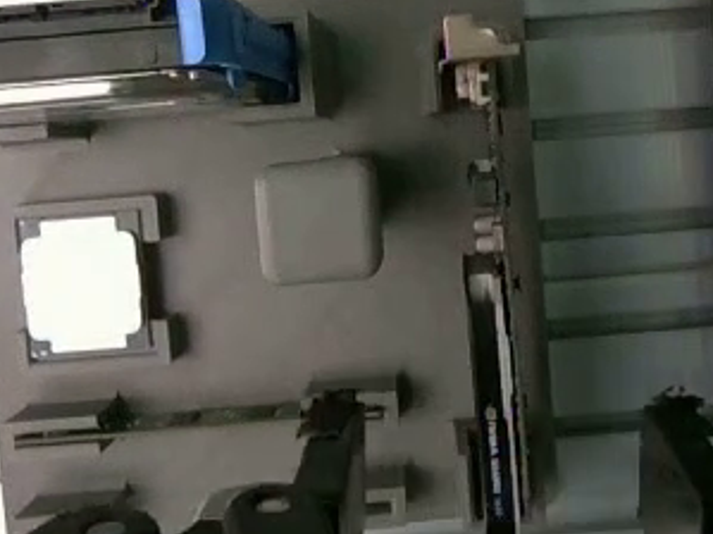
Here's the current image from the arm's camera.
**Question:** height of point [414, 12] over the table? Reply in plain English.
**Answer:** It's 0 mm up.

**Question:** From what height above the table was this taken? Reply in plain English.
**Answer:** It's 371 mm up.

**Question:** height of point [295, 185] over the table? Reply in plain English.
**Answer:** It's 146 mm up.

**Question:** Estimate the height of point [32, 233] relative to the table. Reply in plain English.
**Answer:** Its height is 22 mm.

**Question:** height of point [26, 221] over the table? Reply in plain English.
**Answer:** It's 21 mm up.

